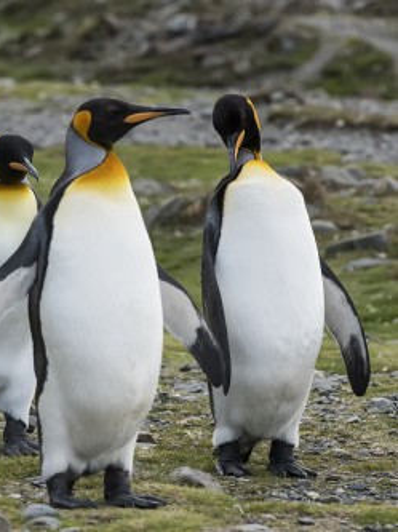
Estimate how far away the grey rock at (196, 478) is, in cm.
1253.1
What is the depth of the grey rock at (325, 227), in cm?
2937.5
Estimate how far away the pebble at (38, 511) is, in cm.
1083.6
